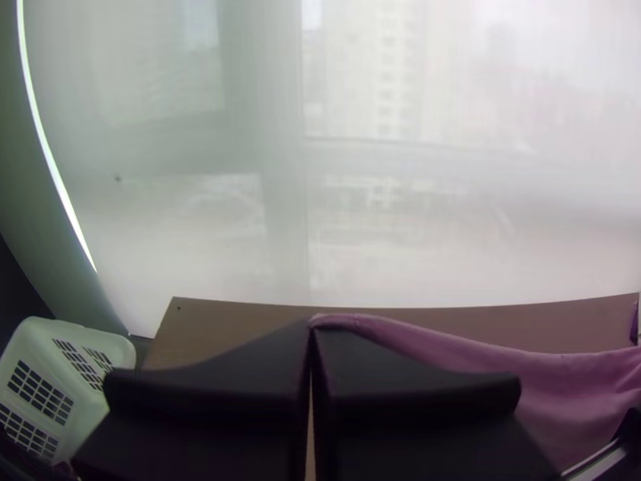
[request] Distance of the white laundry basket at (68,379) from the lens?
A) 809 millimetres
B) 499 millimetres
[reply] B)
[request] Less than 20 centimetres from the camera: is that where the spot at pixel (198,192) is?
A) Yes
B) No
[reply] B)
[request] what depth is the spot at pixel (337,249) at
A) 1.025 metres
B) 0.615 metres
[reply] B)
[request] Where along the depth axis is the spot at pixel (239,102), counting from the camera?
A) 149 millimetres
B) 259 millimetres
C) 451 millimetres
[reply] C)
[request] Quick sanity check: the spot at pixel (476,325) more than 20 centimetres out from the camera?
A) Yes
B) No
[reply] A)
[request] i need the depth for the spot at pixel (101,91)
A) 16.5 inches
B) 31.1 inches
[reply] A)
